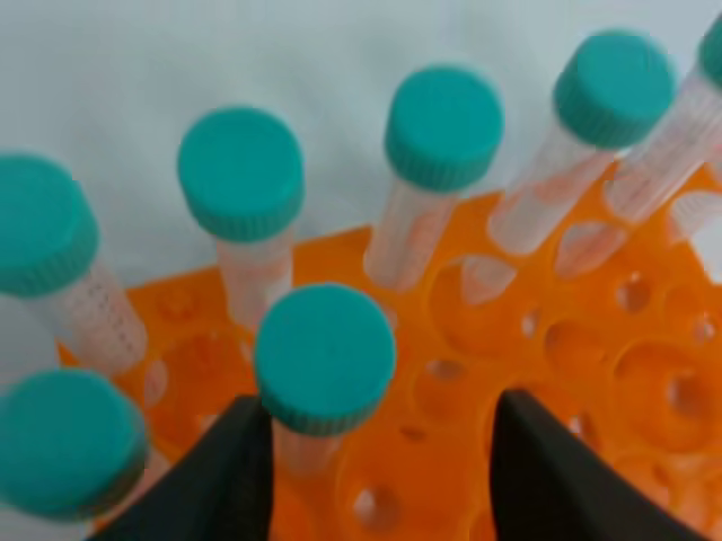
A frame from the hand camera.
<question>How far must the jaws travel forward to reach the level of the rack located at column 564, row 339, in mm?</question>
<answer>about 59 millimeters</answer>
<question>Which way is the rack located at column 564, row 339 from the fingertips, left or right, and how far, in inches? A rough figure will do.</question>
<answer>right 2 inches</answer>
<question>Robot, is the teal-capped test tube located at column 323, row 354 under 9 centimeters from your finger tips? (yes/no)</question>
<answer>yes</answer>
